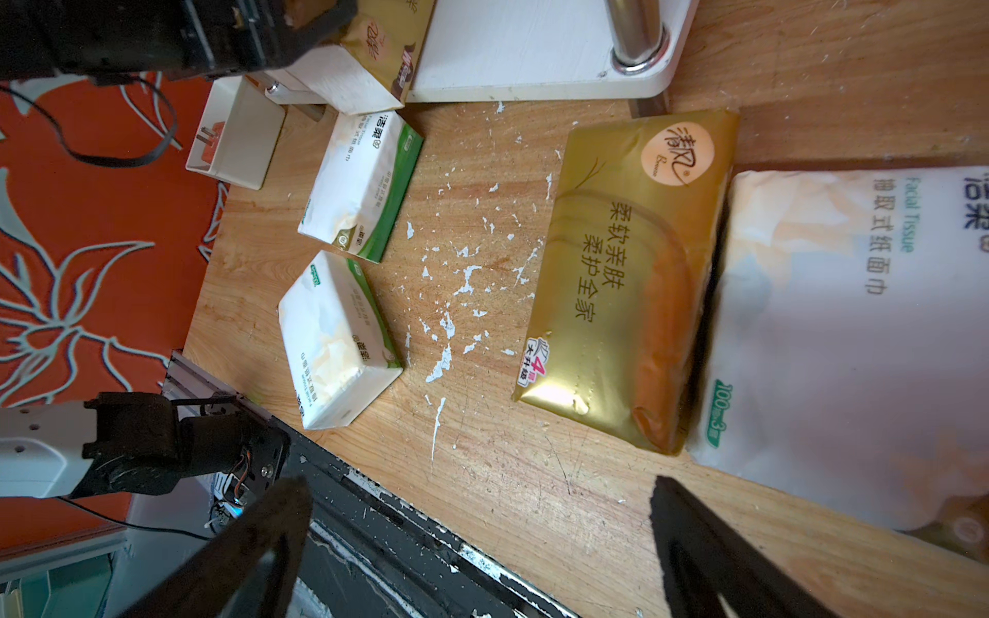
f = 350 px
Is the white tissue box at (345, 365)'s width bigger than 61 mm?
=> Yes
In the real world, how long is the white tissue box at (345, 365)?
=> About 153 mm
